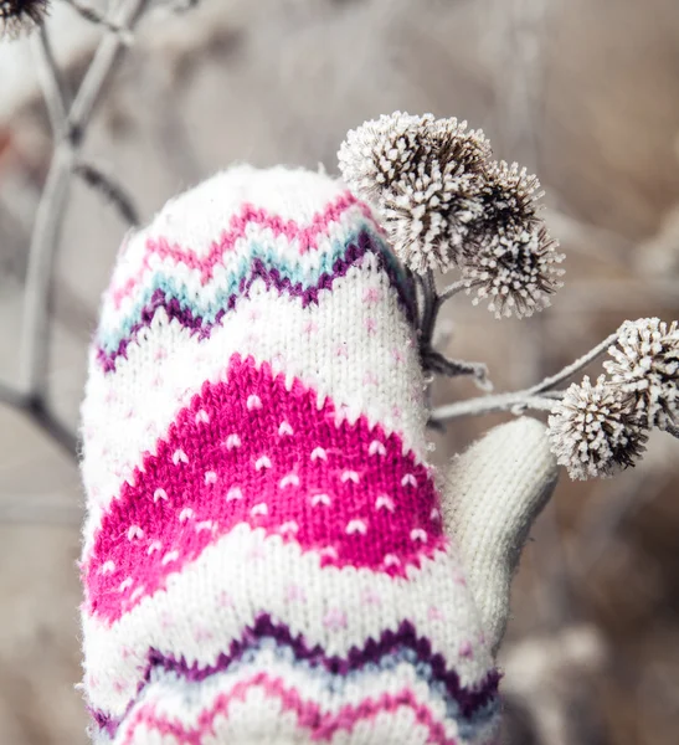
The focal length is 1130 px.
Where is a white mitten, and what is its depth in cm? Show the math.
Position in the image: (286, 491)
Endpoints: (226, 173), (335, 739)
Size in the image = sqrt((335 - 226)**2 + (739 - 173)**2) = 576 px
Real size ~ 15.6 cm
Depth = focal length * real size / size in the image = 1130 * 15.6 / 576 = 30.6 cm
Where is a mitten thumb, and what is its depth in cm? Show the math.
Position in the image: (497, 512)
Endpoints: (489, 646), (512, 422)
Size in the image = sqrt((512 - 489)**2 + (646 - 422)**2) = 225 px
Real size ~ 6.3 cm
Depth = focal length * real size / size in the image = 1130 * 6.3 / 225 = 31.6 cm
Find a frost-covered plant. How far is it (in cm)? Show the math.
Position in the image: (456, 209)
Endpoints: (359, 127), (553, 291)
Size in the image = sqrt((553 - 359)**2 + (291 - 127)**2) = 254 px
Real size ~ 6.2 cm
Depth = focal length * real size / size in the image = 1130 * 6.2 / 254 = 27.6 cm
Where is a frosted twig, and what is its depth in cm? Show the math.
Position in the image: (42, 270)
Endpoints: (27, 391), (60, 145)
Size in the image = sqrt((60 - 27)**2 + (391 - 145)**2) = 248 px
Real size ~ 8.7 cm
Depth = focal length * real size / size in the image = 1130 * 8.7 / 248 = 39.6 cm
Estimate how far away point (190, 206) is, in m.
0.33
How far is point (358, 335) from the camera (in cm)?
31.0
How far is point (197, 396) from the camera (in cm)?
30.9
